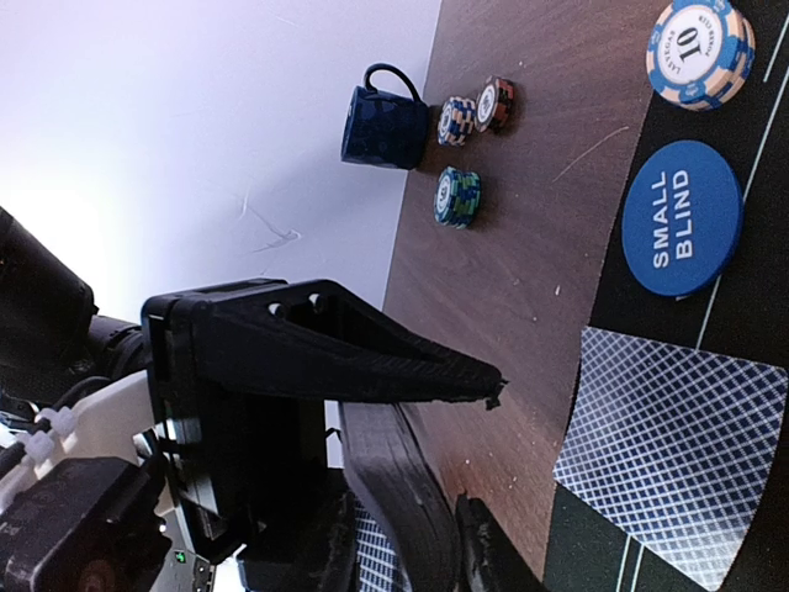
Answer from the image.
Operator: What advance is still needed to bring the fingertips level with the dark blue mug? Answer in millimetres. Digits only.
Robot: 389
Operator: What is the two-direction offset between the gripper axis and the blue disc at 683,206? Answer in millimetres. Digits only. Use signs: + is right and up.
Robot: +82, +69
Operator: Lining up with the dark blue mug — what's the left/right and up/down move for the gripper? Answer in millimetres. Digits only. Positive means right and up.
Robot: -17, +83
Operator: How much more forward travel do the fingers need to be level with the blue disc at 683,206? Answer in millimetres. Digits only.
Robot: 42
